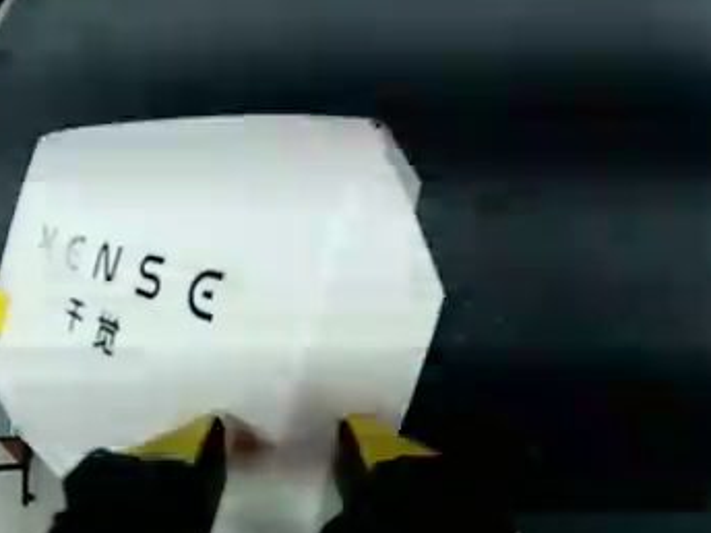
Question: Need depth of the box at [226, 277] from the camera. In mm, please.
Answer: 129

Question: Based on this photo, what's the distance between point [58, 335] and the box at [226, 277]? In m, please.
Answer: 0.099

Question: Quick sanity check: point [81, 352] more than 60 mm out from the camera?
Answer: Yes

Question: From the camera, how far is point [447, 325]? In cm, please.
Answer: 13.6

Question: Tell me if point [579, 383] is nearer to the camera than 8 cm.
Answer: No

